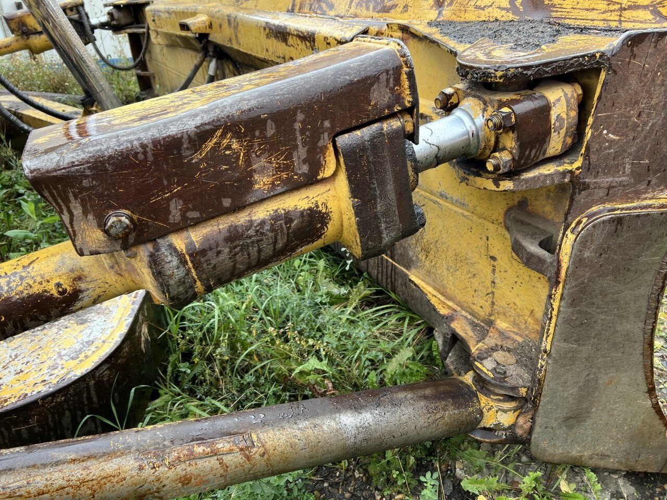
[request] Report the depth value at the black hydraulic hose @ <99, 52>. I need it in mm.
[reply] 3336 mm
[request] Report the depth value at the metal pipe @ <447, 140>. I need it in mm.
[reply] 1456 mm
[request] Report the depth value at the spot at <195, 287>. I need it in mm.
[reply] 1354 mm
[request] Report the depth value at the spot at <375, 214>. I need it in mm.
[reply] 1395 mm
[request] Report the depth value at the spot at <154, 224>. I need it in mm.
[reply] 1292 mm
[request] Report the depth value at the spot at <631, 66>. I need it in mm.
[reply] 1374 mm
